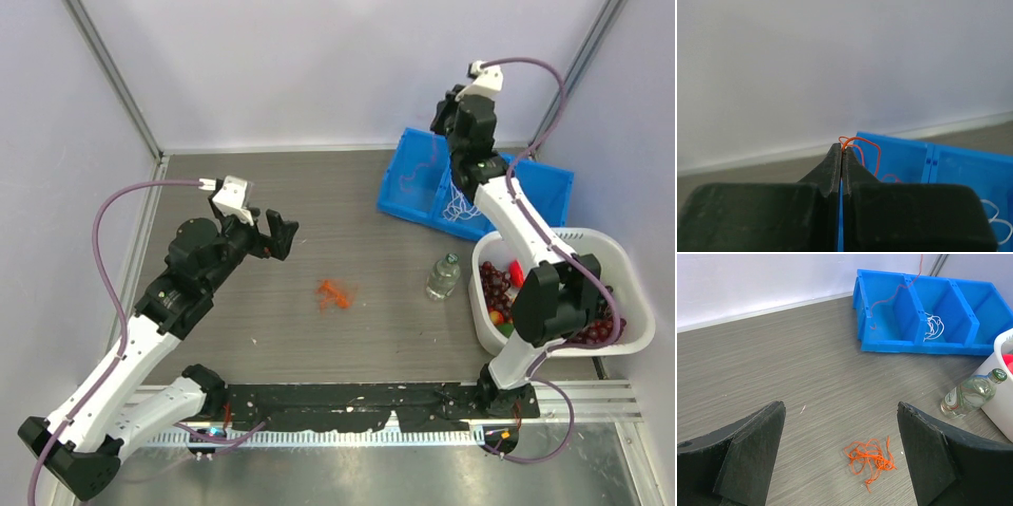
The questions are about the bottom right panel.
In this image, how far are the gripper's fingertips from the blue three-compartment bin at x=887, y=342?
0.422 m
